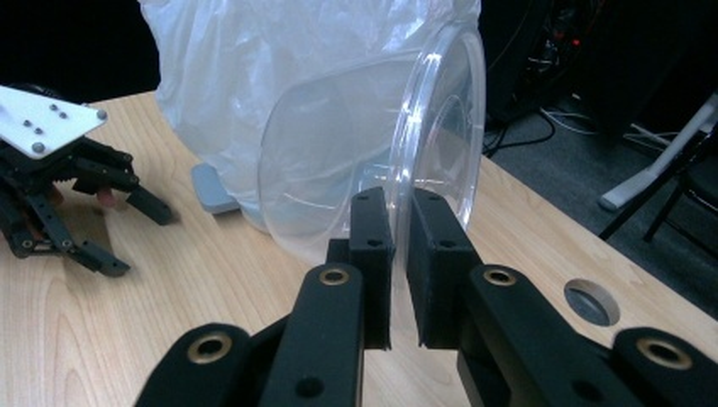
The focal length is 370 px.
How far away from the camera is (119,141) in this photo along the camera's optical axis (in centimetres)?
43.7

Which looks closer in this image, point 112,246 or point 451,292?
point 451,292

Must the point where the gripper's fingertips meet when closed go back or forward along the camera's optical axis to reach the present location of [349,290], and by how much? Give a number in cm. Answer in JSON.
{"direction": "back", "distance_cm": 4.5}

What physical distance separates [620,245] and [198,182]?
4.489 ft

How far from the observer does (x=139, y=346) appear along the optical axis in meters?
0.272

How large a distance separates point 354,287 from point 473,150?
0.514 ft

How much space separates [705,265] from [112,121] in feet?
5.437

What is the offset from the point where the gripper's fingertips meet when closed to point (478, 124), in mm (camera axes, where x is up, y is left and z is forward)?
(52, -57, 87)

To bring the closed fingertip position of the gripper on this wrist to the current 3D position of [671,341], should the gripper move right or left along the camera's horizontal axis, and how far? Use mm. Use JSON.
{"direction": "right", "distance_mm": 39}

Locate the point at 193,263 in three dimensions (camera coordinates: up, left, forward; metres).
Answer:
(-0.053, 0.146, 0.328)

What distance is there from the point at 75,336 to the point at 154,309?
0.054m

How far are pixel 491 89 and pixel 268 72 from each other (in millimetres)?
1512

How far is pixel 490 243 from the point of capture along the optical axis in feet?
1.240

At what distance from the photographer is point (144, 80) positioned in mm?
1309

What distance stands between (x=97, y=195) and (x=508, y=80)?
1502mm

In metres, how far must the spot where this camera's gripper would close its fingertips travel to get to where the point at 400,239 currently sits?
0.011

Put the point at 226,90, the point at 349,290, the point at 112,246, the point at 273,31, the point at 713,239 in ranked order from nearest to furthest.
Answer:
the point at 349,290, the point at 273,31, the point at 226,90, the point at 112,246, the point at 713,239

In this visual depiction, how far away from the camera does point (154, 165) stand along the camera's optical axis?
415mm

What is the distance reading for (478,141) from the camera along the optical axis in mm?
204

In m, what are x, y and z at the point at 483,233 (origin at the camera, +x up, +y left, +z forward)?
(-0.030, -0.133, 0.388)

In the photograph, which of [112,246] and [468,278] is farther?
[112,246]

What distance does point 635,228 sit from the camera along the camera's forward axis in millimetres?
1297

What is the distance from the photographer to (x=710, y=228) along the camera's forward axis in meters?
1.325

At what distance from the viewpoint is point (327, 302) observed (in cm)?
6.5

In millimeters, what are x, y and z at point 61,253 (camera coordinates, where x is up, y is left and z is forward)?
(-37, 221, 272)

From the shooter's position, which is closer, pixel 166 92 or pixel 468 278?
pixel 468 278

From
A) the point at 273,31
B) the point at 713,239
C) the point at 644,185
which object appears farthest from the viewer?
the point at 644,185
